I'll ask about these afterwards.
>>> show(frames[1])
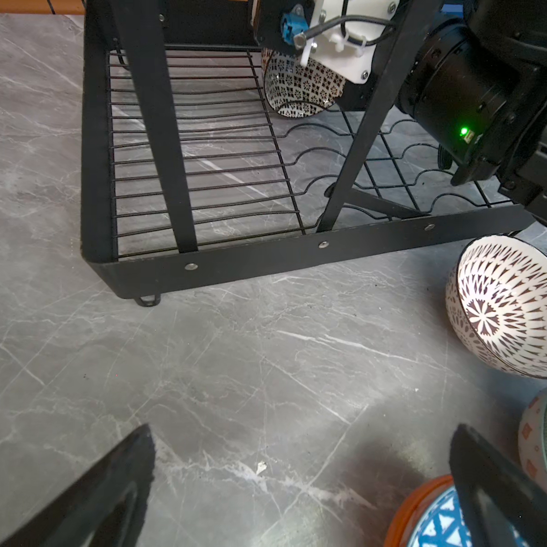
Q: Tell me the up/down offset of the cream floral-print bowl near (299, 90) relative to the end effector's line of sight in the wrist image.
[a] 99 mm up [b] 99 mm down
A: a
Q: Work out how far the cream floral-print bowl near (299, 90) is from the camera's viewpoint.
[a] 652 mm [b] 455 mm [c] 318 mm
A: c
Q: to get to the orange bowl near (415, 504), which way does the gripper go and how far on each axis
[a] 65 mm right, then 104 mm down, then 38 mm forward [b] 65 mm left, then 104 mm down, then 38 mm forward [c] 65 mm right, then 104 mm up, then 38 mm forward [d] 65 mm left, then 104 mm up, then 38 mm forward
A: a
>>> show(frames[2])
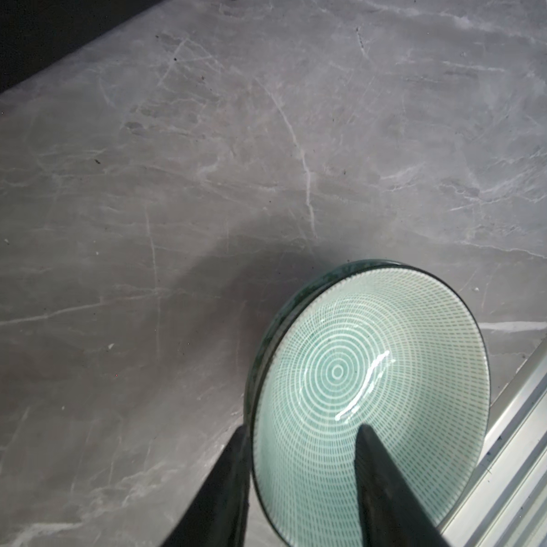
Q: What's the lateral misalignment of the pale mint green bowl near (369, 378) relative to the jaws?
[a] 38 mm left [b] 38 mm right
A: b
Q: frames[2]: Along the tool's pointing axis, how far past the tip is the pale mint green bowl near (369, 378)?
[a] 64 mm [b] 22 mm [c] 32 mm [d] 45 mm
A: a
